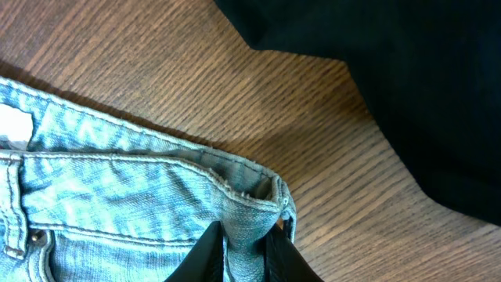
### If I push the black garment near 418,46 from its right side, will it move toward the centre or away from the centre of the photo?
toward the centre

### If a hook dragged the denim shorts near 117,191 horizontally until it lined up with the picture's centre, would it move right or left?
right

